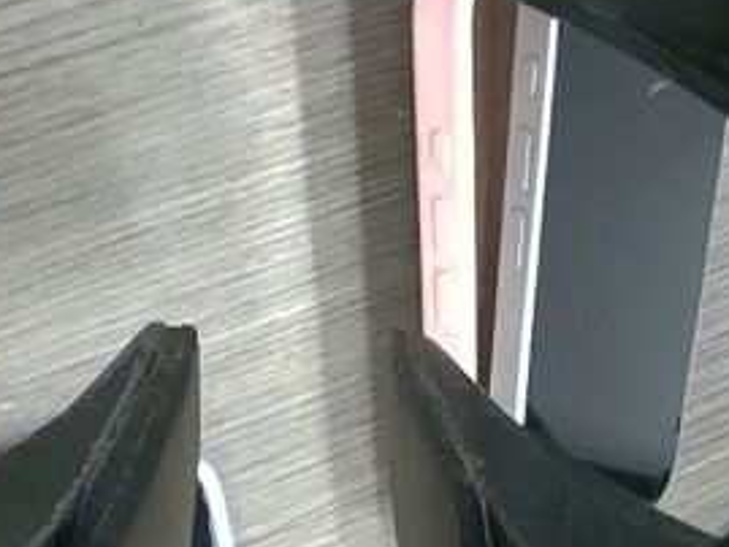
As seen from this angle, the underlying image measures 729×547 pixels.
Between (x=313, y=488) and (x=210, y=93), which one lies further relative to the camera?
(x=313, y=488)

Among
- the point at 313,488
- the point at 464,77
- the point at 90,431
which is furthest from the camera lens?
the point at 313,488

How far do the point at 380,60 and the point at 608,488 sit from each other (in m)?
0.13

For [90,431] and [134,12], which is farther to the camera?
[134,12]

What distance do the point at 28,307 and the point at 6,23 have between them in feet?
0.17

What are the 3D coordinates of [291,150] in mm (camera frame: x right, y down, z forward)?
(-15, -24, 208)

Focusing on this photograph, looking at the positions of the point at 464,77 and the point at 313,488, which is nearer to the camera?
the point at 464,77

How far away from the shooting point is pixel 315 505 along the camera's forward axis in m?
0.24

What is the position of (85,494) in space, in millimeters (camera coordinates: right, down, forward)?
(-23, 18, 88)

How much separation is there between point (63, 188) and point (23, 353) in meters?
0.03

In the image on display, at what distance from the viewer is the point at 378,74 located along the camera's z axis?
21.0cm

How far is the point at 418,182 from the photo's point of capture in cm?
20.1

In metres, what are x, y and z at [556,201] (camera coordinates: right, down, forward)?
(0.033, -0.013, 0.186)

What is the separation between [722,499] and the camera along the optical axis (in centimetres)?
29.5

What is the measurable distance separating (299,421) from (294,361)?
0.047 feet

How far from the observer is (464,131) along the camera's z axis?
18.8 cm

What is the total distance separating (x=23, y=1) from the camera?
178mm

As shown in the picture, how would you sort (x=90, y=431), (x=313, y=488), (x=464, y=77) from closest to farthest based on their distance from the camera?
(x=90, y=431) < (x=464, y=77) < (x=313, y=488)

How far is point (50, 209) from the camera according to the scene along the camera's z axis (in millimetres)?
192

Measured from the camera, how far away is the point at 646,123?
0.622ft

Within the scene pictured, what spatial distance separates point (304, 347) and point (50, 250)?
5.8cm

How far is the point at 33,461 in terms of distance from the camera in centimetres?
9.6
